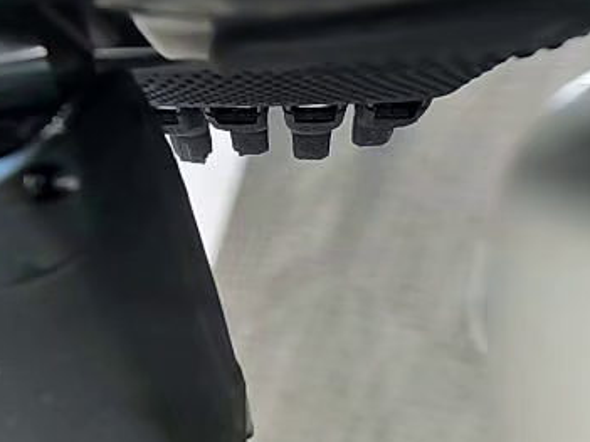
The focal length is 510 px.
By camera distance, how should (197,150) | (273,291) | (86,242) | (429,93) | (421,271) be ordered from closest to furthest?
(86,242), (429,93), (197,150), (421,271), (273,291)

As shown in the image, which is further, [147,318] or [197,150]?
[197,150]

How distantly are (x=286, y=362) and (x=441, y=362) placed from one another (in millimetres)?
318

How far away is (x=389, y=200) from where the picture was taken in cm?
80.1

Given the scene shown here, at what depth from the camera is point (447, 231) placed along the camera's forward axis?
732 millimetres

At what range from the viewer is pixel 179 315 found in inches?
2.46

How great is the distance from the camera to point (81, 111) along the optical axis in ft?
0.177

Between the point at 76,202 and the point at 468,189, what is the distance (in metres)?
0.709

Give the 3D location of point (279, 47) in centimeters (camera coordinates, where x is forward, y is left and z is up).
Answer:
(6.3, 0.2, 2.1)

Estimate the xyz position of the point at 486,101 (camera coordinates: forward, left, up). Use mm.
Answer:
(692, -254, 156)

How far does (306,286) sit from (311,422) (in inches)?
9.81

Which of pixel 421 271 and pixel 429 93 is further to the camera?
pixel 421 271

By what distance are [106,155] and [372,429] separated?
2.782ft

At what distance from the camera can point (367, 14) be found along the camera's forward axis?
0.058 meters

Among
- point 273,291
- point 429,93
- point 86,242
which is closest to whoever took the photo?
point 86,242

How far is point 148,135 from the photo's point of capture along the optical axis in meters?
0.064

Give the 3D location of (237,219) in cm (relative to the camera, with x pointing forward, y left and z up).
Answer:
(104.5, 11.8, 0.2)

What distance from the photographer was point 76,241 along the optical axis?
0.168ft

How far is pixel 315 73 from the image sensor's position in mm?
89

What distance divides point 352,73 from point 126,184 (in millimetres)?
47

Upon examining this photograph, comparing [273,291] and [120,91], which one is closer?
[120,91]

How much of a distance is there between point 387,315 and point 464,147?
27.8cm

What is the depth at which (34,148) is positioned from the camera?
0.161ft
